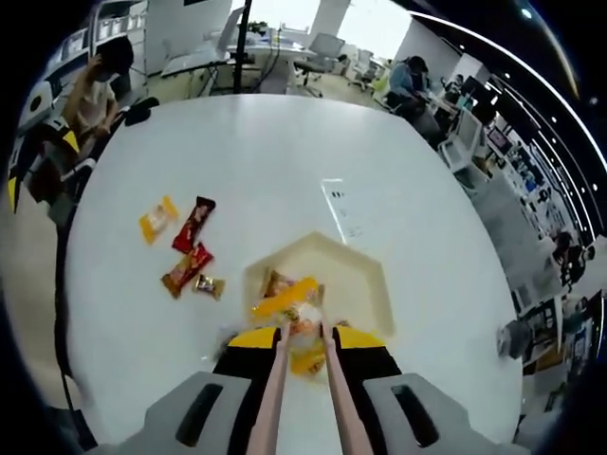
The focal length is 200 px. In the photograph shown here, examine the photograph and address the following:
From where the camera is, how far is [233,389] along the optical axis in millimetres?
47

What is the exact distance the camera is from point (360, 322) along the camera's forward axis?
26.1cm

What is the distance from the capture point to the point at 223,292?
0.806ft

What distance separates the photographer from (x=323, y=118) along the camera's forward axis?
54.7 centimetres

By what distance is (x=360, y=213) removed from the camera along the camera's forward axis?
37.6cm

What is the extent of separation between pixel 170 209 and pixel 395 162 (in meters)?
0.559

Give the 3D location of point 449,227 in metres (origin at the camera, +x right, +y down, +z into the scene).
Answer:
(0.382, -0.018, 0.443)

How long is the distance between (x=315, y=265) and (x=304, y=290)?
0.488 ft

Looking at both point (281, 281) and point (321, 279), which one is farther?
point (321, 279)

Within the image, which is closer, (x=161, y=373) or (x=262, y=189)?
(x=161, y=373)

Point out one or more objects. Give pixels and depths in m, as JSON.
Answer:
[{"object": "cream hexagonal container", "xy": [365, 289], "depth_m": 0.288}, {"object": "small sweet", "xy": [211, 284], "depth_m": 0.241}, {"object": "yellow snack packet", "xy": [285, 297], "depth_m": 0.140}, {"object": "brown bar", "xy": [186, 270], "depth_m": 0.234}, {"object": "orange packet", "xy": [156, 218], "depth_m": 0.248}, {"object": "red bar", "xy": [193, 224], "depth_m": 0.268}]

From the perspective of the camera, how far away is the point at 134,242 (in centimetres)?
23.6

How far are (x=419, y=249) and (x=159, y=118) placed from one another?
772 millimetres

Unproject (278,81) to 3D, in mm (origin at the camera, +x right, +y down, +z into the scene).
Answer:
(-337, -1778, 1838)

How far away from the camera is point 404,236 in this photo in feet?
1.237

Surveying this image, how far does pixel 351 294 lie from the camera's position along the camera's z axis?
28.1 centimetres

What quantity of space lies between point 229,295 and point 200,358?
9.9cm

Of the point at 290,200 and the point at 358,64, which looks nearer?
the point at 290,200
